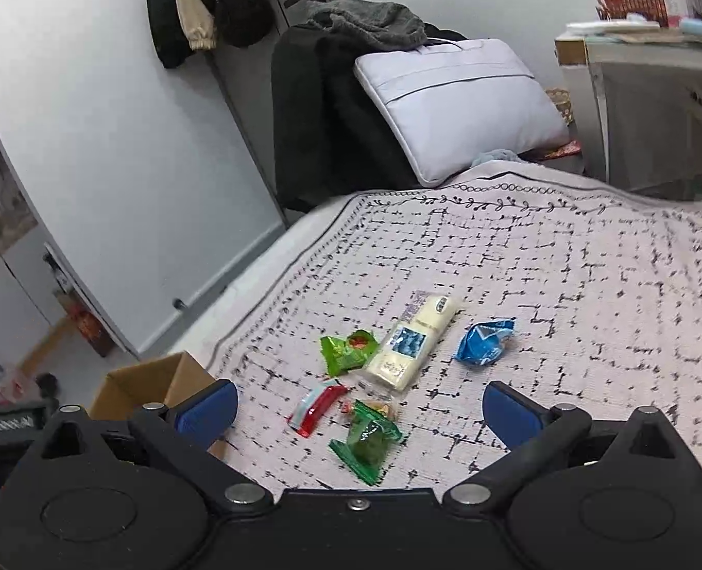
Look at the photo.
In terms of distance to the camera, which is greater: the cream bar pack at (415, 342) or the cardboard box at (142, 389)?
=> The cardboard box, it's more distant.
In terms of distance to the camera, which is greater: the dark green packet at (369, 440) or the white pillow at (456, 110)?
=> The white pillow, it's more distant.
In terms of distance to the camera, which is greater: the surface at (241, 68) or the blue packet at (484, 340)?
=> The surface at (241, 68), it's more distant.
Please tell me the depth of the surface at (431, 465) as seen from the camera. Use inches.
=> That's 10.7in.
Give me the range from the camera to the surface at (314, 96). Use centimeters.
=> 62.2cm from the camera.
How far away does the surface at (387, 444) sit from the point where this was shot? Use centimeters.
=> Somewhere near 30.2cm.
